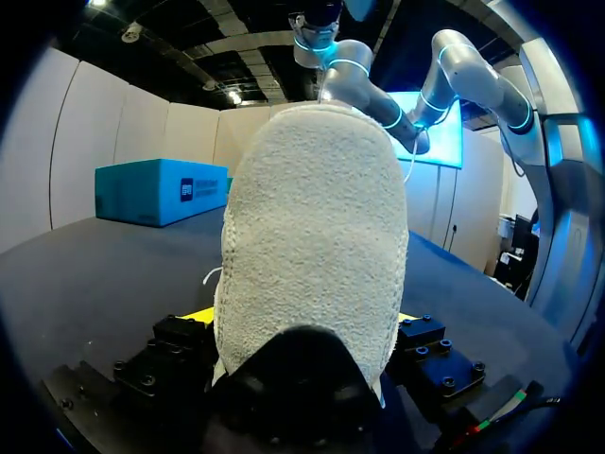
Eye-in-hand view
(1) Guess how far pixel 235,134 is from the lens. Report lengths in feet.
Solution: 8.0
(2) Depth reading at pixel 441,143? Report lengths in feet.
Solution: 3.8
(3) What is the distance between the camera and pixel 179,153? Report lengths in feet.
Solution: 6.8
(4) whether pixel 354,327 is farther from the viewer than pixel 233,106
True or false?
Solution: false
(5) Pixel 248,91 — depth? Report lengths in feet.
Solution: 15.4
